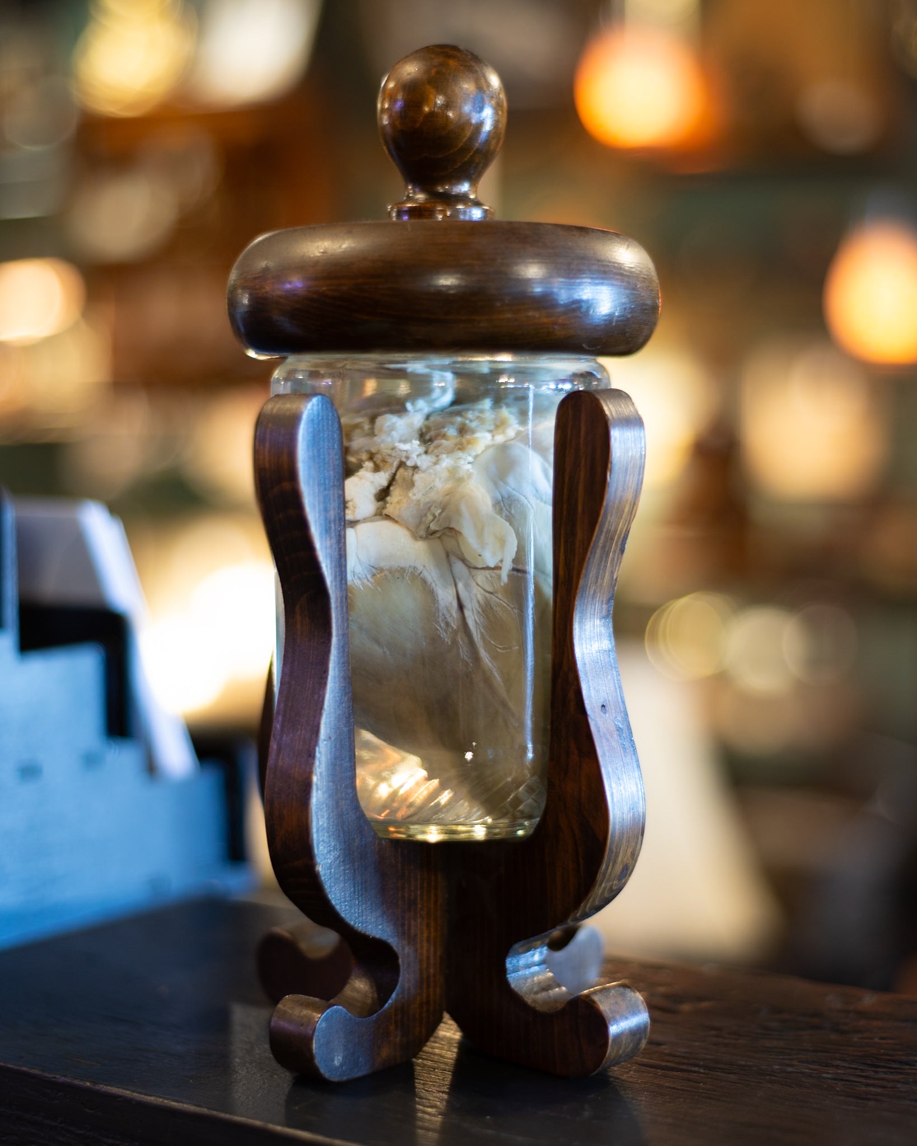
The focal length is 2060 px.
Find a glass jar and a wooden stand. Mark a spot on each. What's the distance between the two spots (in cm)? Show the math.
Glass jar: at (447, 581), depth ≈ 62.0 cm
Wooden stand: at (309, 768), depth ≈ 60.5 cm
Offset across the image ≈ 6.8 cm
Depth offset = 62.0 - 60.5 = 1.5 cm
Total distance = √(offset across the image² + depth offset²) = √(6.8² + 1.5²) = 7.0 cm
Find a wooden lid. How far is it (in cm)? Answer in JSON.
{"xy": [441, 251], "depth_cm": 59.1}
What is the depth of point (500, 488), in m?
0.618
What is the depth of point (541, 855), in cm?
63.3
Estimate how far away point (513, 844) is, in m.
0.642
